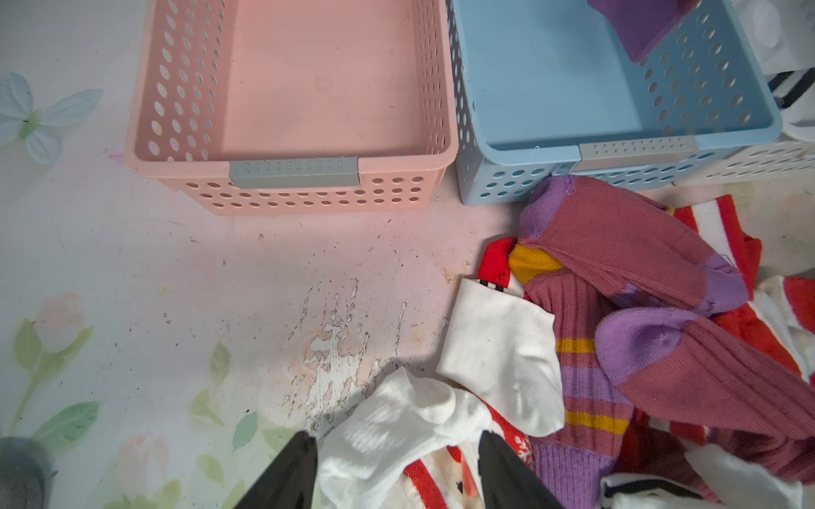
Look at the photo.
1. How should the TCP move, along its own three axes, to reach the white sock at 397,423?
Left: 0.1 centimetres; down: 8.7 centimetres; forward: 6.9 centimetres.
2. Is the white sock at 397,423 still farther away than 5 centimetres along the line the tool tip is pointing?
Yes.
